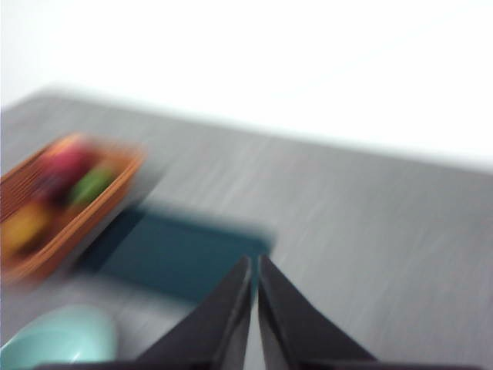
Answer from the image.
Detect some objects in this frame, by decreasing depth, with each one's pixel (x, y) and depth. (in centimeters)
- red fruit: [70, 158], 60.7 cm
- green fruit: [96, 180], 57.8 cm
- dark teal mat: [180, 257], 52.7 cm
- yellow fruit: [28, 224], 49.0 cm
- brown tray: [69, 226], 48.8 cm
- mint green bowl: [68, 334], 41.8 cm

